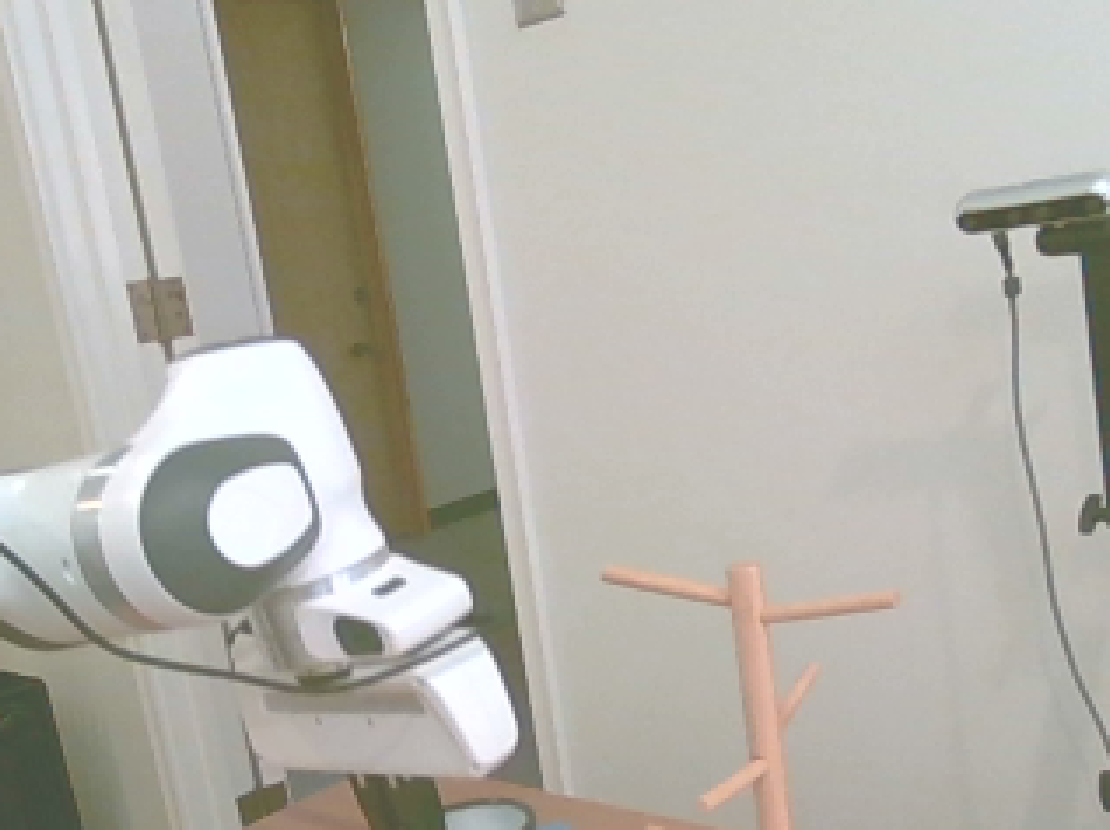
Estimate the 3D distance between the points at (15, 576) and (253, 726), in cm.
20.1
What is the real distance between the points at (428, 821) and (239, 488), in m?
0.25
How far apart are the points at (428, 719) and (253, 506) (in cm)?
15.4
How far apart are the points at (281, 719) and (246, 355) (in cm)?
23.0
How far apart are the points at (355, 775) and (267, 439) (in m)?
0.23
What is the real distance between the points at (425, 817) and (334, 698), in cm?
8.9
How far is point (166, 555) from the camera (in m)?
0.65
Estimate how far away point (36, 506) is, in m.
0.69
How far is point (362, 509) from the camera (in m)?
0.77
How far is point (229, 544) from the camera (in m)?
0.66
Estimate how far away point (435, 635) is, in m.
0.74
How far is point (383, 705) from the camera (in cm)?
77.4
